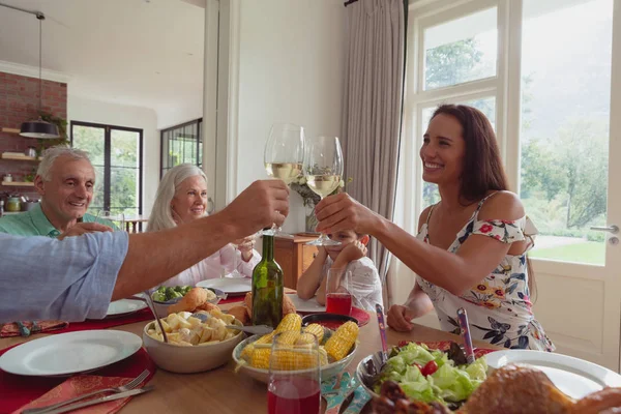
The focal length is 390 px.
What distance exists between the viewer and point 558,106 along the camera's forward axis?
285 centimetres

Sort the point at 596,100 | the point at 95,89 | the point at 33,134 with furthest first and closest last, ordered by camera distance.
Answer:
the point at 95,89 > the point at 33,134 > the point at 596,100

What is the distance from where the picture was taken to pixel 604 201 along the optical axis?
262 cm

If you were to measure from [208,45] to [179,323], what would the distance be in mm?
2736

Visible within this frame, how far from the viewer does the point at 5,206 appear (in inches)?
230

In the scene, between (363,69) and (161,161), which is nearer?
(363,69)

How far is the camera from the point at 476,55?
3293mm

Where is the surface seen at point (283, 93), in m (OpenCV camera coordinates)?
(-0.24, -1.00, 3.45)

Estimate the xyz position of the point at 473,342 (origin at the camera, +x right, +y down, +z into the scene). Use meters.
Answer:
(0.45, 0.37, 1.09)

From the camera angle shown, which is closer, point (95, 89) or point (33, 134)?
point (33, 134)

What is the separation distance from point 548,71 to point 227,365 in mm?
3106

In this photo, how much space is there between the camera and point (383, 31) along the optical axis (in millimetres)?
3555

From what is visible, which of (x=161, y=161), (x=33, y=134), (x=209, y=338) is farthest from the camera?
(x=161, y=161)

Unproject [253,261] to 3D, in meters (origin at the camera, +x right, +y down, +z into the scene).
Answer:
(-0.30, 0.29, 2.09)

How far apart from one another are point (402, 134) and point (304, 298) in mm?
2422

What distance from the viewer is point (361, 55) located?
12.3 ft

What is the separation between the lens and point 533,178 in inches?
117

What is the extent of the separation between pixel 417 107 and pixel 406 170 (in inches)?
23.6

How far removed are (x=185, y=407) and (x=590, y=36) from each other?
3305mm

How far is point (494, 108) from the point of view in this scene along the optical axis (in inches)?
125

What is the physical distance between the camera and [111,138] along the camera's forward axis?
8805mm

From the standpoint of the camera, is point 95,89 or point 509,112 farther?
point 95,89

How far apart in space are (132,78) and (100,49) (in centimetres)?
146
